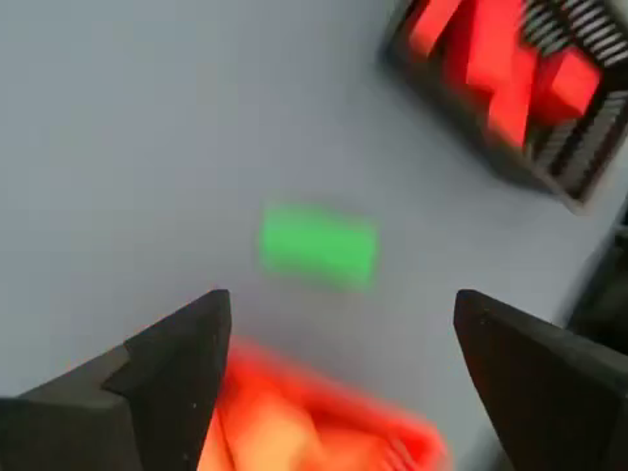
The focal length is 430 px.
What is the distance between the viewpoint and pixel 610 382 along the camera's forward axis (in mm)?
61

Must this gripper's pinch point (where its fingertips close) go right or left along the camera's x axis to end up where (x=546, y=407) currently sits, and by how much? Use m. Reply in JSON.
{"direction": "right", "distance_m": 0.032}

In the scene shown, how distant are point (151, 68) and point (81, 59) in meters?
0.033

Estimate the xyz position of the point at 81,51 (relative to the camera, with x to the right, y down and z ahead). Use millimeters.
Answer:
(-117, -92, 209)

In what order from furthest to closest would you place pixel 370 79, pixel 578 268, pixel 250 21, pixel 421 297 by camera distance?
1. pixel 578 268
2. pixel 421 297
3. pixel 370 79
4. pixel 250 21

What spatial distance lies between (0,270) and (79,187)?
5.5 cm

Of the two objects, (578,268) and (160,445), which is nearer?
(160,445)

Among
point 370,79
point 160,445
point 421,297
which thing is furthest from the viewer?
point 421,297

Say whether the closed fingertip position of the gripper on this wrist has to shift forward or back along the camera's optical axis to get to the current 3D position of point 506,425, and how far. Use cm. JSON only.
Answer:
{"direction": "back", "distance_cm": 2.5}

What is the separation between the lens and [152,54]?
220mm

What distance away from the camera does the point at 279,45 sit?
0.793 feet

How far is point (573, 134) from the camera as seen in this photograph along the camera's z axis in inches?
10.84

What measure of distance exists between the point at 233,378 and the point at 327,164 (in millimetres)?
136

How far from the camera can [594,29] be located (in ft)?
0.839

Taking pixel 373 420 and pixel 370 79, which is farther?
pixel 370 79

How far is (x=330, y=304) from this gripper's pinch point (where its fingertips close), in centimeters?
15.8

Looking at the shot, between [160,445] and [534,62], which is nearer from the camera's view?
[160,445]

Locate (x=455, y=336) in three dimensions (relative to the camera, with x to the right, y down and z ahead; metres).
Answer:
(0.099, 0.071, 0.298)

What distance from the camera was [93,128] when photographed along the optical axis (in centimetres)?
21.4

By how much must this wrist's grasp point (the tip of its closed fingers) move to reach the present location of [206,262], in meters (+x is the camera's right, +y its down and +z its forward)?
(-0.069, -0.005, 0.129)

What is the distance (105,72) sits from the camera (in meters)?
0.214

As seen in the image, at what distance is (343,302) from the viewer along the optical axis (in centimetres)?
26.8

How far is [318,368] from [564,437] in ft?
0.681

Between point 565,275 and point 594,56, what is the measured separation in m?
0.154

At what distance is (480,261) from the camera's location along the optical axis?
0.985ft

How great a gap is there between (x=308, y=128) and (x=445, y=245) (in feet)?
0.400

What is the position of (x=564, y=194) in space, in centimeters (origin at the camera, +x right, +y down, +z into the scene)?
(14.7, -2.4, 25.1)
